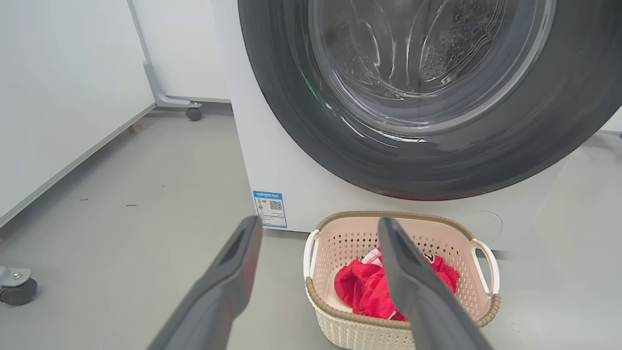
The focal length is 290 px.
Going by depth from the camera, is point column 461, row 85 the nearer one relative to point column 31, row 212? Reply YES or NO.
YES
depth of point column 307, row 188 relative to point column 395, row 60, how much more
13.0 cm
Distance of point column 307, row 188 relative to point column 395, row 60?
28.9 cm
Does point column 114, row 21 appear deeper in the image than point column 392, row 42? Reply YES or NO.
YES
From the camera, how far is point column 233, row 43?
45.1 cm
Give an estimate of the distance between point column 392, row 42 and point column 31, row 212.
104.9 cm
